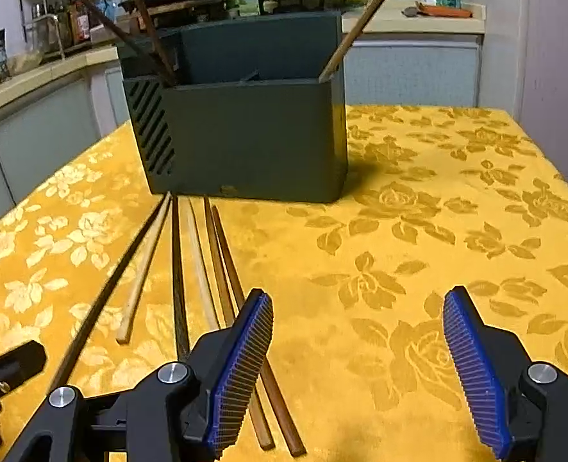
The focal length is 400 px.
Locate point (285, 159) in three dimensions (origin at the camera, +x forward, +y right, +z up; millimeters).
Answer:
(340, 1, 62)

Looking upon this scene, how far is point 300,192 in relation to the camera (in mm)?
356

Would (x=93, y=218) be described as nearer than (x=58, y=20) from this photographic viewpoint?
Yes

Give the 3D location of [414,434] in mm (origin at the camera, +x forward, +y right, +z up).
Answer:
(166, 58, -100)

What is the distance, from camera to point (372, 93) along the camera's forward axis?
38.82 inches

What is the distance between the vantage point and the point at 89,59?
41.91 inches

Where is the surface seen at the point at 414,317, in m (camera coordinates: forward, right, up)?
(0.230, 0.078, -0.055)

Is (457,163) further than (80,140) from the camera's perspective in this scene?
No

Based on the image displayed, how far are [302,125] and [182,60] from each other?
144mm

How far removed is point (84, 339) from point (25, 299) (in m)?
0.097

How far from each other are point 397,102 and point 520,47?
406 mm

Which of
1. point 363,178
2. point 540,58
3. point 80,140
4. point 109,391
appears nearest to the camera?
point 109,391

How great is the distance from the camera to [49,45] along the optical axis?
45.84 inches

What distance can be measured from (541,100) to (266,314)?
2.651 feet

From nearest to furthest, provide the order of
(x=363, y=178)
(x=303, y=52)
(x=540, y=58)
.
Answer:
(x=303, y=52) → (x=363, y=178) → (x=540, y=58)

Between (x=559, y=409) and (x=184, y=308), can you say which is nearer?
(x=559, y=409)

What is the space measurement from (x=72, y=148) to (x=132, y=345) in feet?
3.528

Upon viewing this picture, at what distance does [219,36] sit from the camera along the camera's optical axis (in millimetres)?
333

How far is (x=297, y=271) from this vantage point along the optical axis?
0.927 feet

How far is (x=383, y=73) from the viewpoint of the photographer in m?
0.949

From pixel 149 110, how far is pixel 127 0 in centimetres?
105.1

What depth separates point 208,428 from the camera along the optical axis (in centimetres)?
7.0

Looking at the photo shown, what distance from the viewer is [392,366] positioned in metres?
0.203
